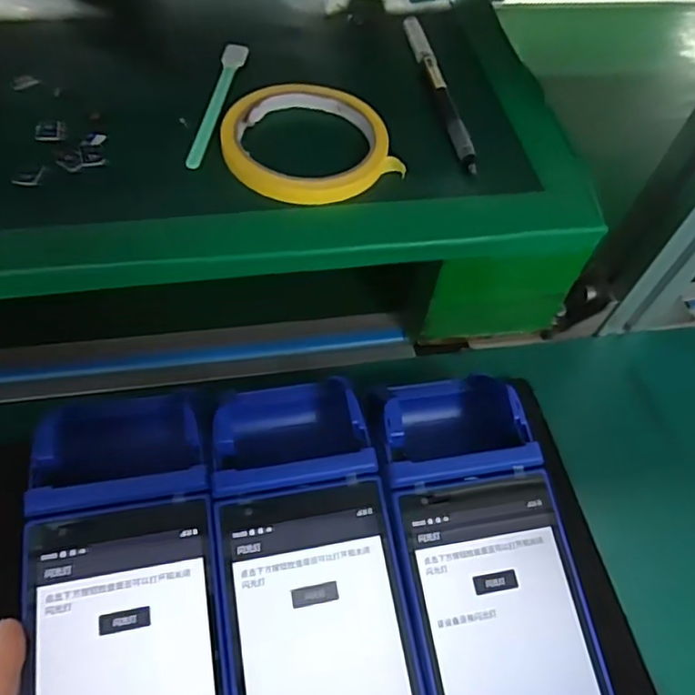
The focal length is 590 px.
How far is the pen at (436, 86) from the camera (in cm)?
36.7
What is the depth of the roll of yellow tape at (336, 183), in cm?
33.0
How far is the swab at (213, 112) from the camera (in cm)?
34.7
